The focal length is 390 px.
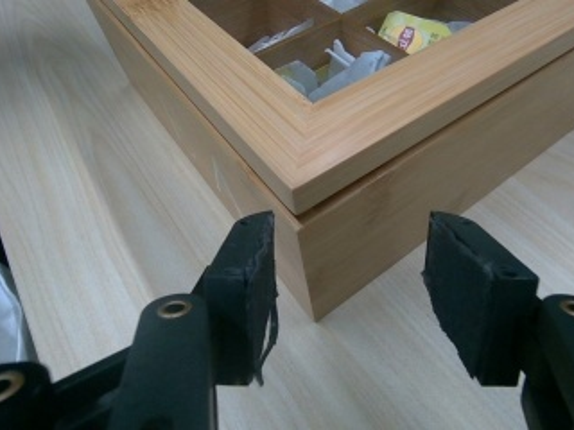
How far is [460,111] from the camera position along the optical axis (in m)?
0.119

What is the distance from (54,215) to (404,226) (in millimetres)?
190

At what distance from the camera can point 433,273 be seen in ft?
0.311

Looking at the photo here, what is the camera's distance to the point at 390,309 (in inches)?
6.65

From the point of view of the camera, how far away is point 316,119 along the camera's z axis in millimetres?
111

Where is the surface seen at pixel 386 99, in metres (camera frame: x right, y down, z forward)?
(0.030, -0.034, 0.113)

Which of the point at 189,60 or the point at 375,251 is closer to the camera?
the point at 189,60

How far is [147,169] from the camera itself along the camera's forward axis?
0.239 metres

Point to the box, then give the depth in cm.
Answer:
(404, 206), 14.3 cm

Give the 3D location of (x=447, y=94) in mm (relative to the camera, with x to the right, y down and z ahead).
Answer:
(48, -36, 112)

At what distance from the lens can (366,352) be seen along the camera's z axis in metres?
0.160

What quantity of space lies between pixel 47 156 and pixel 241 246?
22.9 cm

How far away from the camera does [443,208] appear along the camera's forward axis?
171 millimetres

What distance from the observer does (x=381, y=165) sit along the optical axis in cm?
11.9

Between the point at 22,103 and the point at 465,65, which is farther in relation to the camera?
the point at 22,103

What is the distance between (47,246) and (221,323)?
0.182 meters

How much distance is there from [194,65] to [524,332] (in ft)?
0.399

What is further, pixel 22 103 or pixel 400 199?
pixel 22 103
